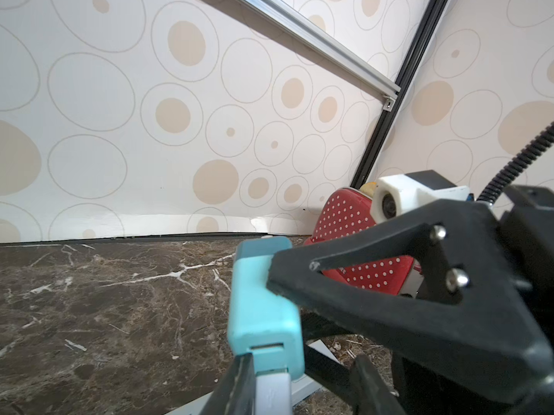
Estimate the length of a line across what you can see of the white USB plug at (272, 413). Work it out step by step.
Real size: about 1.3 cm
Edges: (254, 414), (292, 412)
Size in pixels = sqrt((292 - 254)^2 + (414 - 412)^2) = 38 px
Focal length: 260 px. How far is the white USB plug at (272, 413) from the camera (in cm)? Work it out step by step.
Distance = focal length * real size / size in pixels = 260 * 1.3 / 38 = 8.9 cm
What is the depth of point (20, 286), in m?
0.319
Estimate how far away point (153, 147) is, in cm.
47.7
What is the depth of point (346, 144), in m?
0.744
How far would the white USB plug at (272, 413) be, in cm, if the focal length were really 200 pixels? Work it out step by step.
Distance = focal length * real size / size in pixels = 200 * 1.3 / 38 = 6.8 cm
